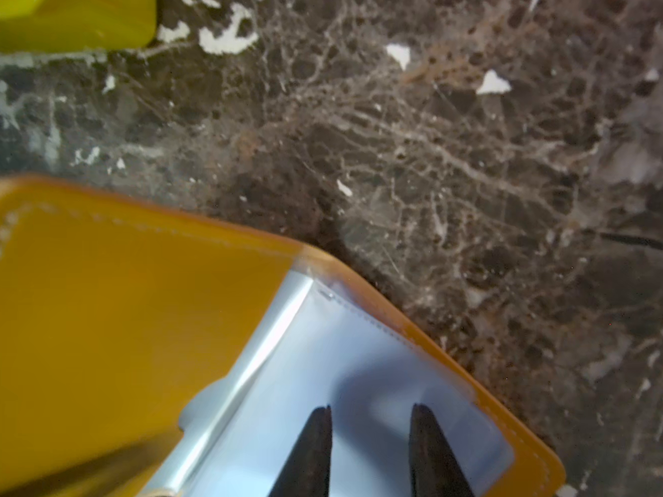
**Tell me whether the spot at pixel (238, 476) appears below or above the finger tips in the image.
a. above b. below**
b

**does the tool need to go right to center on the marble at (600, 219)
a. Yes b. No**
a

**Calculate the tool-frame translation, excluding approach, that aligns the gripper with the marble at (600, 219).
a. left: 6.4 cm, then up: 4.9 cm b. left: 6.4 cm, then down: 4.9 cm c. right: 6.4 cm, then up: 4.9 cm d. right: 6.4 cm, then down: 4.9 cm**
c

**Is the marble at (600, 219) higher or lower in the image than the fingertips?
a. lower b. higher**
b

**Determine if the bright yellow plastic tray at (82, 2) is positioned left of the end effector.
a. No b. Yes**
b

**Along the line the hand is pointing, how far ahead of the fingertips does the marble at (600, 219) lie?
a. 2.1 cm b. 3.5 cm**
a

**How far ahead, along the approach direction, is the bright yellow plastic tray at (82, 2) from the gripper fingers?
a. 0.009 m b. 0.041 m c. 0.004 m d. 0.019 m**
b

